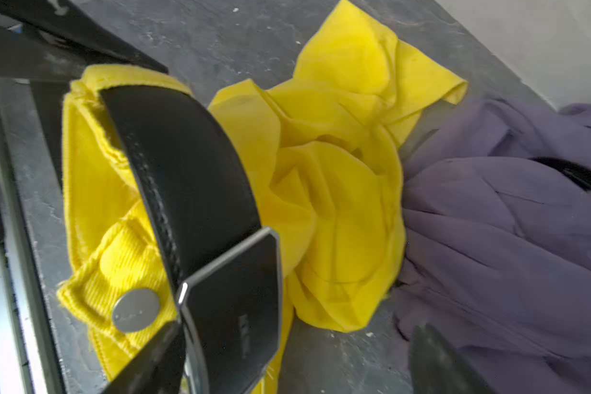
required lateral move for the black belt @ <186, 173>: left
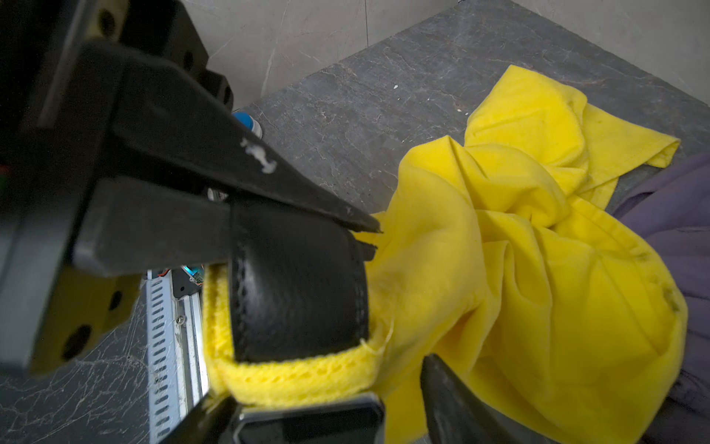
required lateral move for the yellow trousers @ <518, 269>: right
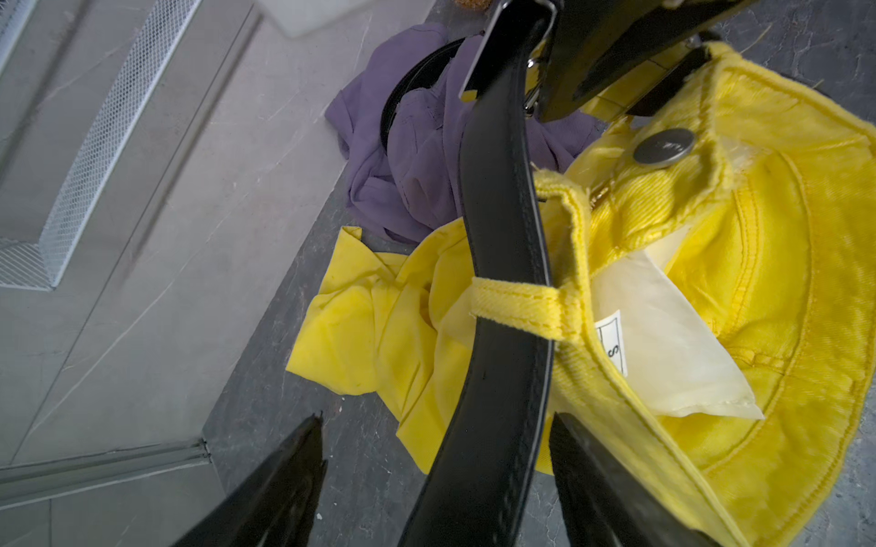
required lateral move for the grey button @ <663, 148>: right
